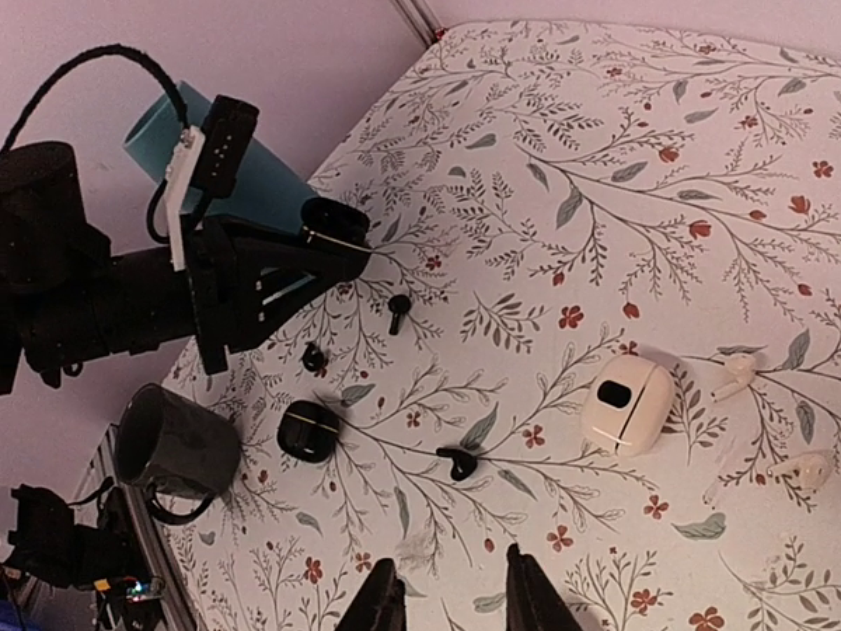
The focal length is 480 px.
(1) Which way, left or right, is the wrong direction to pan the camera to centre the white stemmed earbud located at (x=740, y=365)?
Solution: left
(2) Splitting the image with a vertical line between the small black earbud located at (x=463, y=460) and the white stemmed earbud located at (x=740, y=365), is the white stemmed earbud located at (x=740, y=365) in the right or left part?
Solution: right
(3) Which of the small black earbud located at (x=463, y=460) or the white stemmed earbud located at (x=740, y=365) has the larger y coordinate if y increases upward in the image?
Solution: the white stemmed earbud
